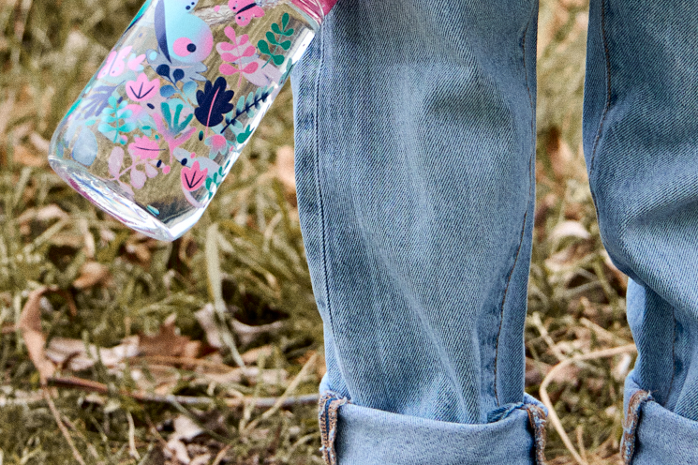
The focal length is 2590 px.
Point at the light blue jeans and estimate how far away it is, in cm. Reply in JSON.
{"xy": [647, 111], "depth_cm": 123.0}
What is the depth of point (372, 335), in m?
1.247
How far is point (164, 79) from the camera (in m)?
1.218
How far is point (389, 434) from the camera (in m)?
1.241
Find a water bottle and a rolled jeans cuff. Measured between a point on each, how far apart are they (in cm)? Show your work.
Water bottle: pixel (208, 44), depth ~ 121.5 cm
Rolled jeans cuff: pixel (433, 453), depth ~ 123.2 cm
Offset in the image plane ~ 22.1 cm
Depth offset = 123.2 - 121.5 = 1.7 cm
Straight-line distance = sqrt(offset in the image plane**2 + depth offset**2) = sqrt(22.1**2 + 1.7**2) = 22.2 cm
